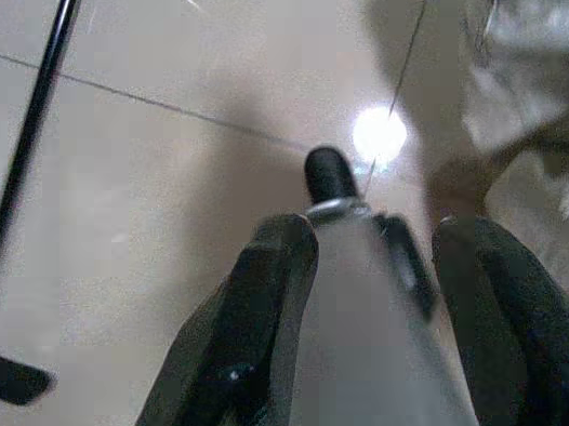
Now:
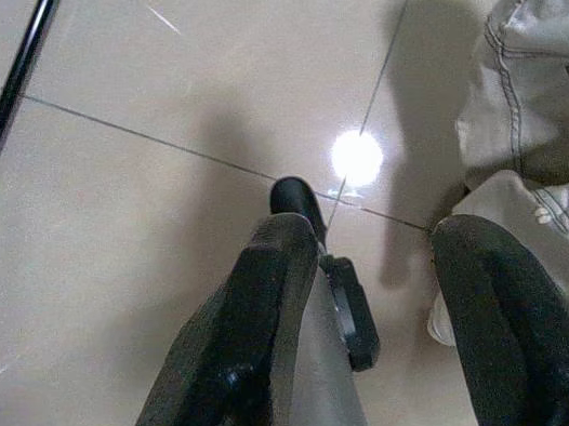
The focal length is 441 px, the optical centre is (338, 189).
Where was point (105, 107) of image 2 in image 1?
[136, 82]
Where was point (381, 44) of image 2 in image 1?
[411, 7]
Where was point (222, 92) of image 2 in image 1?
[250, 63]
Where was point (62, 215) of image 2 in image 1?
[99, 191]
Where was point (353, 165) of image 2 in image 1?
[386, 133]
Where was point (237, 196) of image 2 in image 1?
[269, 167]
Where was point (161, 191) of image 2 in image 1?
[194, 165]
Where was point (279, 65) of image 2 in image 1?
[307, 33]
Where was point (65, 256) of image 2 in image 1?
[104, 231]
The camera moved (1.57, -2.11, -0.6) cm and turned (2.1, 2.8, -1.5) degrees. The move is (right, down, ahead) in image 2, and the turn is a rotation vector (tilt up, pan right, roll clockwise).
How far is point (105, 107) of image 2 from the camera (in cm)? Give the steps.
Same point in image 1: (136, 82)
Lens distortion: small
With the camera's turn undone = (136, 82) rotated by (-2.1, -2.8, 1.5) degrees = (114, 91)
Disparity in y = 91 - 107 = -16 px
Pixels from centre = 91 - 189 = -98 px
Depth = (focal length × move down - pixels from centre × move ahead) / disparity = (441 × (-2.11) - (-98) × (-0.6)) / (-16) = (-930.51 - 58.8) / (-16) = -989.31 / (-16) = 61.8 cm
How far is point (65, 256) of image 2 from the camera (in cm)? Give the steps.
Same point in image 1: (104, 231)
Lens distortion: small
With the camera's turn undone = (104, 231) rotated by (-2.1, -2.8, 1.5) degrees = (73, 242)
Disparity in y = 242 - 256 = -14 px
Pixels from centre = 242 - 189 = 53 px
Depth = (focal length × move down - pixels from centre × move ahead) / disparity = (441 × (-2.11) - 53 × (-0.6)) / (-14) = (-930.51 - (-31.8)) / (-14) = -898.71 / (-14) = 64.2 cm
